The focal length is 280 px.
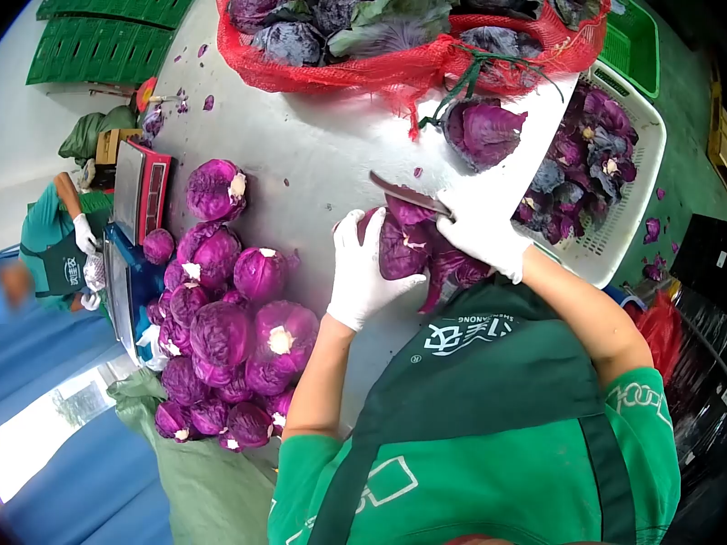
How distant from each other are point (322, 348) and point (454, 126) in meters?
0.36

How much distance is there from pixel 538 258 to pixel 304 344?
387 millimetres

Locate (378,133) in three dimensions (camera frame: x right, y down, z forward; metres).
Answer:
(0.025, -0.228, 0.420)

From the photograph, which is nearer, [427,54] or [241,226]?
[427,54]

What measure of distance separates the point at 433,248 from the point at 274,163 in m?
0.34

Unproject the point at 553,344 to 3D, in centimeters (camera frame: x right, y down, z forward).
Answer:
(17.9, 6.7, 21.2)

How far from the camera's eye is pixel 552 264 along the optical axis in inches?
10.49

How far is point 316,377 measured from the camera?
1.117 ft

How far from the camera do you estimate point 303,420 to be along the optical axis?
324mm

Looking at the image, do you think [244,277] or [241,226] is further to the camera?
[241,226]

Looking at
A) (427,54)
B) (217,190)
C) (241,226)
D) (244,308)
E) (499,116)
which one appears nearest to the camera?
(427,54)

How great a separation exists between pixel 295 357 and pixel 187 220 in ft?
1.60

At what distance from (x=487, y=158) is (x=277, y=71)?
32.4 centimetres

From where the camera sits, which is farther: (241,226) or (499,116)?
(241,226)

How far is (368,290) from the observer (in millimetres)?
345

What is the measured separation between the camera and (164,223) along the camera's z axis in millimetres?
655

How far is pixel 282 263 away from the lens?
0.51m

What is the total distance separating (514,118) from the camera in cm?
31.7

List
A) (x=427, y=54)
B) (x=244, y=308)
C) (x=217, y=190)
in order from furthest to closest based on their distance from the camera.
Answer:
(x=244, y=308)
(x=217, y=190)
(x=427, y=54)

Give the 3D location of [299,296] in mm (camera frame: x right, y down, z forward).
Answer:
(-126, 48, 546)

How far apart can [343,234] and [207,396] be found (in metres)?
0.50

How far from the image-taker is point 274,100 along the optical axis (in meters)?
0.45

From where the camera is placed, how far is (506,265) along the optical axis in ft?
0.96
